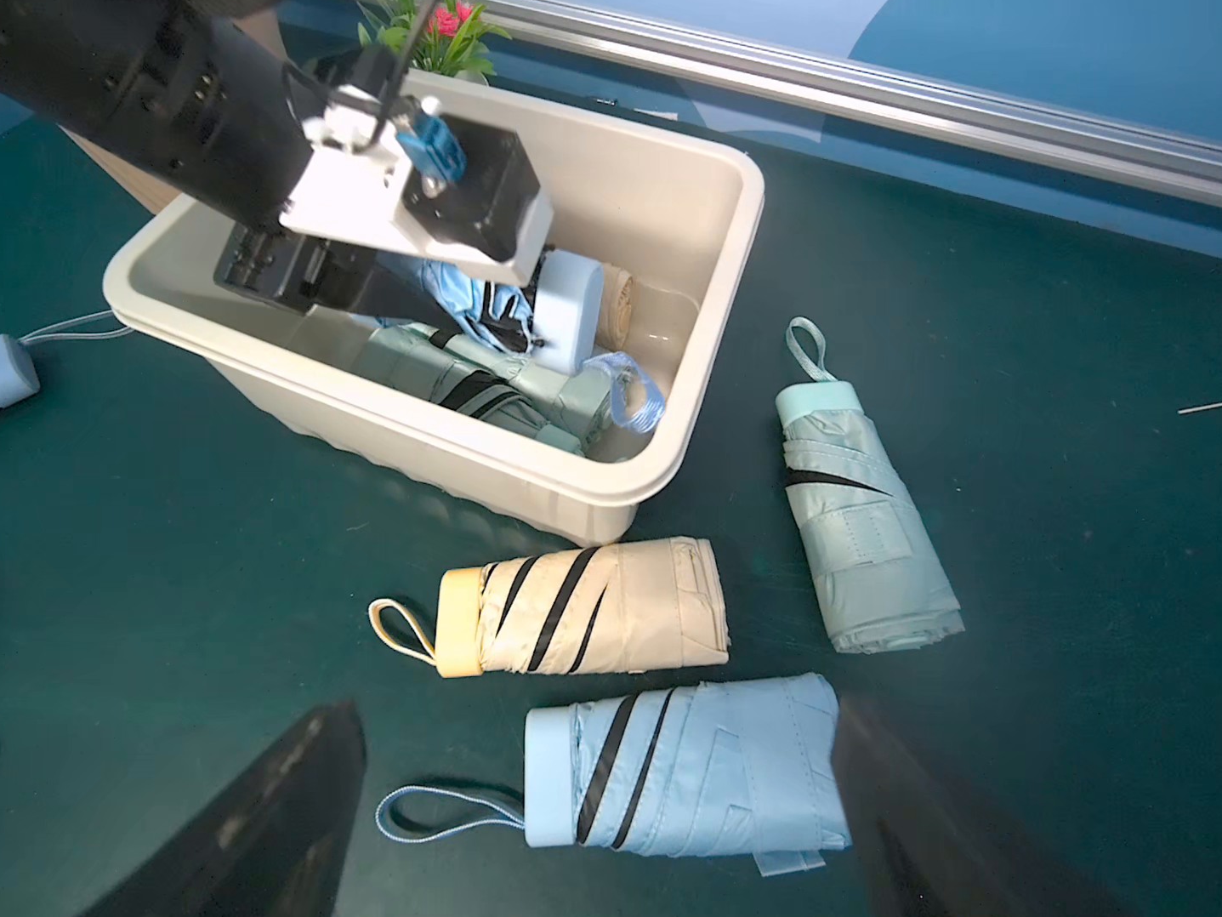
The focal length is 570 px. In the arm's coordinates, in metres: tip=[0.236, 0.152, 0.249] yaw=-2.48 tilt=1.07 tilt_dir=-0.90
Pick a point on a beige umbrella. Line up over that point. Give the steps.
Beige umbrella: pixel (594, 607)
Where the gripper would land: (595, 814)
Offset right in the image ≈ 0.000 m
Offset up in the image ≈ 0.088 m
Image right, in the arm's axes = (cos(yaw), sin(yaw)) = (cos(-2.48), sin(-2.48)) = (-0.789, -0.614)
Image up, in the arm's axes = (-sin(yaw), cos(yaw)) = (0.614, -0.789)
Move = offset right × image right + offset up × image up = 0.000 × (-0.789, -0.614) + 0.088 × (0.614, -0.789) = (0.054, -0.069) m
Goal = tip + move = (0.236, 0.152) + (0.054, -0.069) = (0.290, 0.083) m
Length of the move = √(0.054² + (-0.069)²) = 0.088 m
Lined up before moving (within 0.02 m)? 0.088 ≥ 0.02, so no
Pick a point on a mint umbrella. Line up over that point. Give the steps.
Mint umbrella: pixel (482, 384)
Where the gripper would land: (595, 814)
Offset right in the image ≈ -0.072 m
Offset up in the image ≈ 0.211 m
Image right, in the arm's axes = (cos(yaw), sin(yaw)) = (cos(-2.48), sin(-2.48)) = (-0.789, -0.614)
Image up, in the arm's axes = (-sin(yaw), cos(yaw)) = (0.614, -0.789)
Move = offset right × image right + offset up × image up = -0.072 × (-0.789, -0.614) + 0.211 × (0.614, -0.789) = (0.186, -0.122) m
Goal = tip + move = (0.236, 0.152) + (0.186, -0.122) = (0.422, 0.030) m
Length of the move = √(0.186² + (-0.122)²) = 0.222 m
Lined up before moving (within 0.02 m)? 0.222 ≥ 0.02, so no
